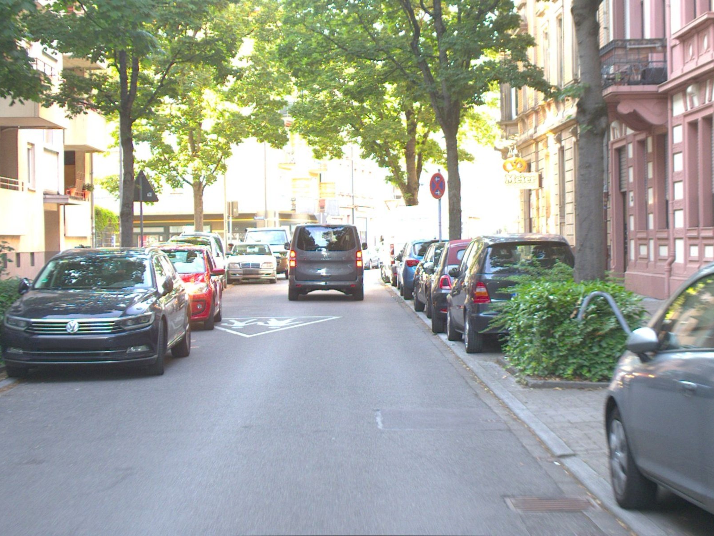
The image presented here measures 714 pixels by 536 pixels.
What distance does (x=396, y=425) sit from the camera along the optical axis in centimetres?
1317

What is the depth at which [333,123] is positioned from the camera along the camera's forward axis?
52.8m

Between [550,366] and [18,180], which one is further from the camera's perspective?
[18,180]

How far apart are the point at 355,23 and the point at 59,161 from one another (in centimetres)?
1259

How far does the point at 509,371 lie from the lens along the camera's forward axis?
18.2 m

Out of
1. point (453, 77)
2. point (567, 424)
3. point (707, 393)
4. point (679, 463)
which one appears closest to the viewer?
point (707, 393)

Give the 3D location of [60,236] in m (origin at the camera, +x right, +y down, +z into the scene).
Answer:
(-9.03, -0.96, 46.61)

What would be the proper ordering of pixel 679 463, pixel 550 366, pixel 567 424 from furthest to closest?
1. pixel 550 366
2. pixel 567 424
3. pixel 679 463

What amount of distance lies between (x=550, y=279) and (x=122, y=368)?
5229 mm

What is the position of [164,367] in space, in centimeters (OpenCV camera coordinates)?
(-217, 112, 1725)

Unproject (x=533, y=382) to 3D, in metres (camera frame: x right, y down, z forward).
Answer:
(1.87, 1.20, 16.17)

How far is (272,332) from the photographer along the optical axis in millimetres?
25838

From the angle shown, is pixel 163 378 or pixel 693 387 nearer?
pixel 693 387

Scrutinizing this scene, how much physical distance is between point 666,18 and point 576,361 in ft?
55.5

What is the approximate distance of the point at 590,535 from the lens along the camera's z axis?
838cm

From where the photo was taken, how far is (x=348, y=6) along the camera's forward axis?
30.9m

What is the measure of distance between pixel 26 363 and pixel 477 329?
6226 millimetres

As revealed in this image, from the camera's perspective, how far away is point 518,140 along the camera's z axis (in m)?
54.1

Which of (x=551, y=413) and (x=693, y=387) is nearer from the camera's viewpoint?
(x=693, y=387)

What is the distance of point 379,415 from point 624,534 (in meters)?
5.67

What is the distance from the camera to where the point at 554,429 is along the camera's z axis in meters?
12.9

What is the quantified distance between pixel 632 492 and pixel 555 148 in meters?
38.3

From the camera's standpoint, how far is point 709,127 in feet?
91.6
